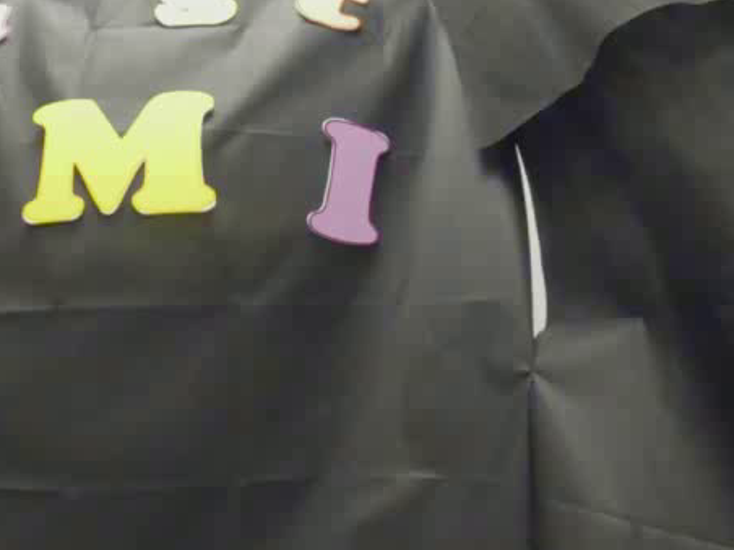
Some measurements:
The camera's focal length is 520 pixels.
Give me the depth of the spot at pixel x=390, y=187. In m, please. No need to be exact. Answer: 1.11 m.
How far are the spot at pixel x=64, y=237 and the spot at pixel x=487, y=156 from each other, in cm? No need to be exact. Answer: 87 cm.
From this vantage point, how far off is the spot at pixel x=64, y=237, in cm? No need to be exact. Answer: 91 cm.
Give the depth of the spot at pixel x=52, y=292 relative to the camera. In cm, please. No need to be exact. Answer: 89 cm.
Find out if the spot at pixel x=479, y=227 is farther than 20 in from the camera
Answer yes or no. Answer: Yes.
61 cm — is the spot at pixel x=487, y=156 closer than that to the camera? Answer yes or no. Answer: No.
